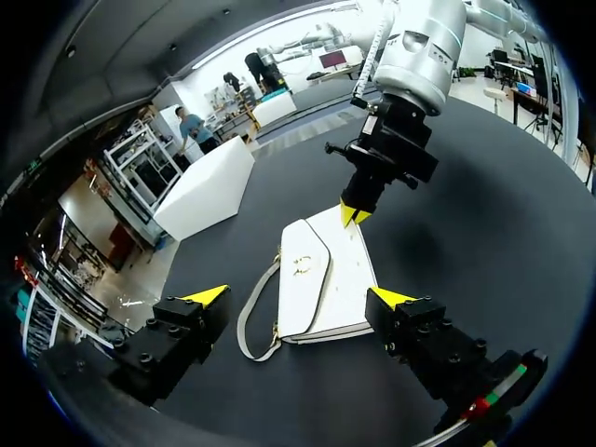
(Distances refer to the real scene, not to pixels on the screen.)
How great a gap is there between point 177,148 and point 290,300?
15.762 feet

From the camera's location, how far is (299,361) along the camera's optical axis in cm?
22.8

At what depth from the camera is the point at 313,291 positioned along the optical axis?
0.778 ft

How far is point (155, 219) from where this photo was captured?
1.920 feet

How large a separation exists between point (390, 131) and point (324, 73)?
209.16 inches

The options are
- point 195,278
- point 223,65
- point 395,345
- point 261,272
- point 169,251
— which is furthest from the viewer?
point 223,65

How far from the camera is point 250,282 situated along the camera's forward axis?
373mm

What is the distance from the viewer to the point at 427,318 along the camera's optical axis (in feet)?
0.208

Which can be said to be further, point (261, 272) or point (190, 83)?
point (190, 83)

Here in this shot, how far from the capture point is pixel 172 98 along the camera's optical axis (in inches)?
148.75

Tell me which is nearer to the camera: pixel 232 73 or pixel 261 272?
pixel 261 272

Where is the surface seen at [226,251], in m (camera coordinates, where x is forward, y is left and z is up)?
(0.481, 0.182, -0.077)

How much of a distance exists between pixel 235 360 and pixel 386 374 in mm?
238

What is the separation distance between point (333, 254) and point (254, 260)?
0.207 metres

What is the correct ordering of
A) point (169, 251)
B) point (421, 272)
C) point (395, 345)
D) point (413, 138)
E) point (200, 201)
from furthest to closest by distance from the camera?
point (169, 251), point (200, 201), point (421, 272), point (413, 138), point (395, 345)

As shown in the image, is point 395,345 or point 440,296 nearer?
point 395,345

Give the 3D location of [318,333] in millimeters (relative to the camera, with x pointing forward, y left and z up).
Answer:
(205, -24, -132)

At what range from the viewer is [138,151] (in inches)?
104.57

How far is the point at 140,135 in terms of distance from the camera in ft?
9.245

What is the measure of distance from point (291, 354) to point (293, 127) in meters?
1.211

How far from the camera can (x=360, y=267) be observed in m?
0.234

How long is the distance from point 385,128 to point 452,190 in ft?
0.822

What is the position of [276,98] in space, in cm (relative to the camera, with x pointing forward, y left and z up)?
(135.7, 17.4, 99.3)
